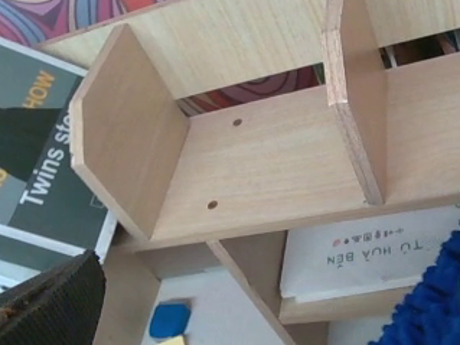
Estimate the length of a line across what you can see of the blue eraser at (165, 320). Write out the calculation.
True size ≈ 4.6 cm
Edge pixels: (152, 320), (188, 320)
Apparent size = 188 - 152 = 36 px
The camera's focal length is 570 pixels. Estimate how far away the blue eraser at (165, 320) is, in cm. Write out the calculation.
Depth = focal length × true size / apparent size = 570 × 4.6 / 36 = 72.8 cm
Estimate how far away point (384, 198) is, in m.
0.373
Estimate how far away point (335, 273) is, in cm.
49.6
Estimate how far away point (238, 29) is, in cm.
44.6
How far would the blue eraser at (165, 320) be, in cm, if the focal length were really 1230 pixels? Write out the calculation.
Depth = focal length × true size / apparent size = 1230 × 4.6 / 36 = 157.2 cm
